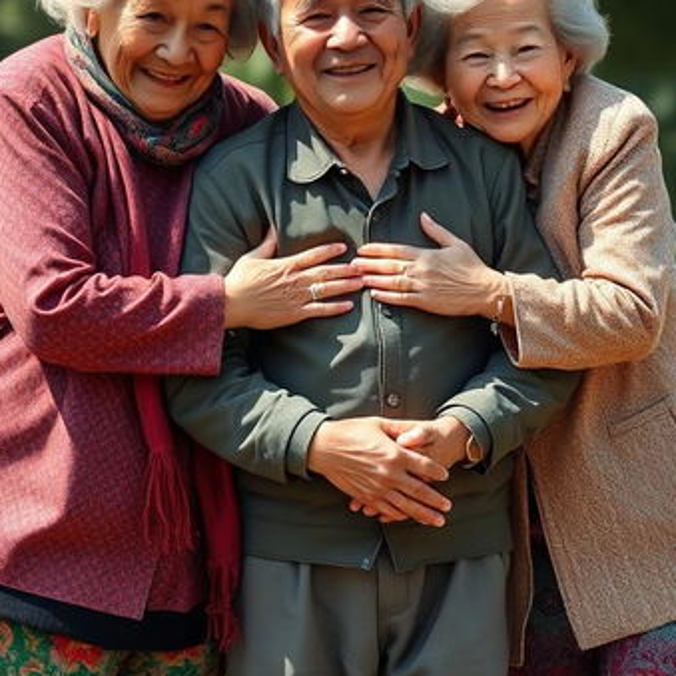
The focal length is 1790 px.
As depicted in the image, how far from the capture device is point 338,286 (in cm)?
304

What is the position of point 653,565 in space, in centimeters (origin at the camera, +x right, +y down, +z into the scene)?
(58, 42, 329)

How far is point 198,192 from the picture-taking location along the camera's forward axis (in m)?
3.13

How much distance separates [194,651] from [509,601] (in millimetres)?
601

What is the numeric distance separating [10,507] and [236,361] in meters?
0.46

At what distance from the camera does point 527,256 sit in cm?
318

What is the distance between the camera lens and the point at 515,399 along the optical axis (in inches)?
121

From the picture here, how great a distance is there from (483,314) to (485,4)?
0.58 meters

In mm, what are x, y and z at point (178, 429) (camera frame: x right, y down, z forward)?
(-279, 160, 3122)

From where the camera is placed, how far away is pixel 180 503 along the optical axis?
305cm

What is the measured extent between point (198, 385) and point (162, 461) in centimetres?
14

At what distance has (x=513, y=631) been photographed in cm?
332

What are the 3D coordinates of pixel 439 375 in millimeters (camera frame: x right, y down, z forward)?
(177, 66, 3108)

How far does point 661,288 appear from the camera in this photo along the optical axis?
3.15 m

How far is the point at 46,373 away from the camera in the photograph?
3044 mm

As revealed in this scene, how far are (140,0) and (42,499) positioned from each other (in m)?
0.86

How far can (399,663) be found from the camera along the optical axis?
3127mm

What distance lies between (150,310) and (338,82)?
20.2 inches
